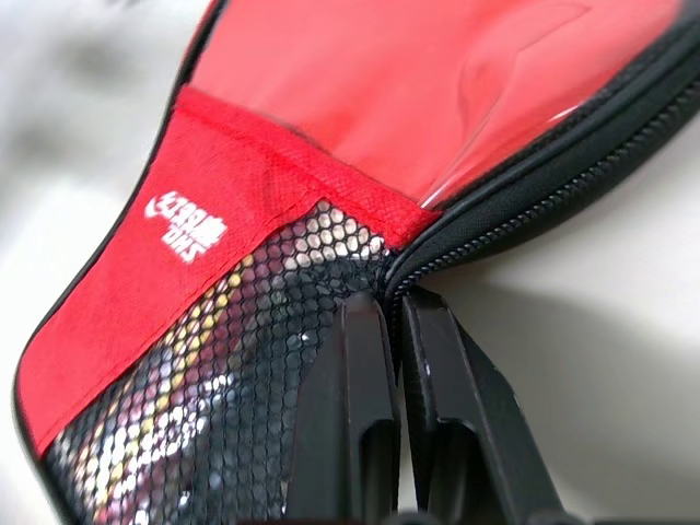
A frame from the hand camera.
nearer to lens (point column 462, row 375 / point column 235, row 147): point column 462, row 375
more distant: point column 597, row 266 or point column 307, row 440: point column 597, row 266
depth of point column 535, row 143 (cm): 7.9
